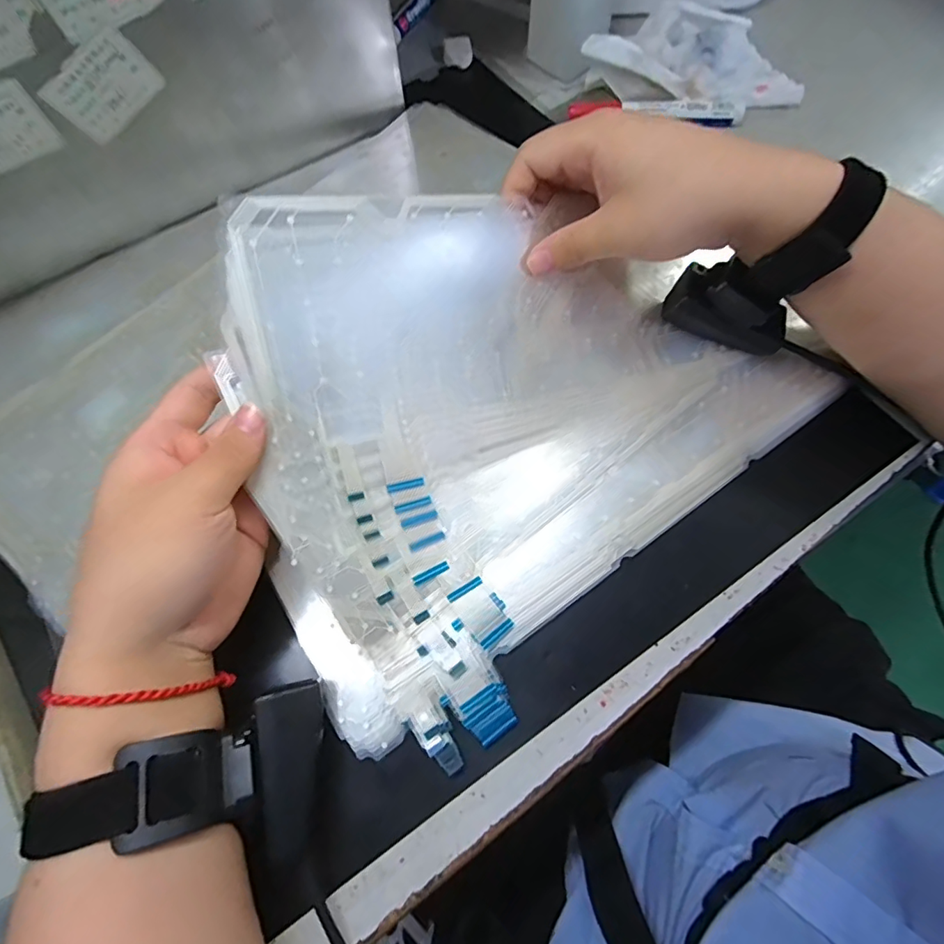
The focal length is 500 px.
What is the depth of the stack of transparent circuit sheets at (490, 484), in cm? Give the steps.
Edge pixels: (219, 382), (840, 382)
True size: about 32.4 cm
Apparent size = 840 - 219 = 621 px
Depth = focal length * true size / apparent size = 500 * 32.4 / 621 = 26.1 cm
